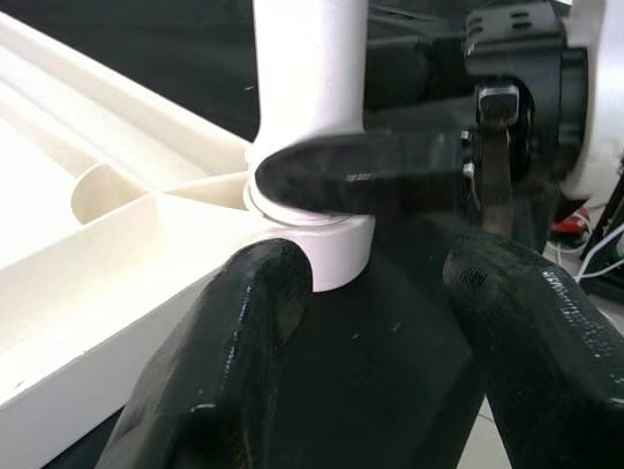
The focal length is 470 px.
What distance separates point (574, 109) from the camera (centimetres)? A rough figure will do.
Looks like 12 centimetres.
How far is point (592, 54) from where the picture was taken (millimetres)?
Looks like 119 millimetres.
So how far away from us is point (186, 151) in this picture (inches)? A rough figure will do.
Roughly 9 inches.
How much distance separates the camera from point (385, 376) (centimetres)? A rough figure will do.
That's 17 centimetres.
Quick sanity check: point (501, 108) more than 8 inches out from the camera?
no
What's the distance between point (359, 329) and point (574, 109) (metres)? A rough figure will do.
My estimate is 0.11 metres.
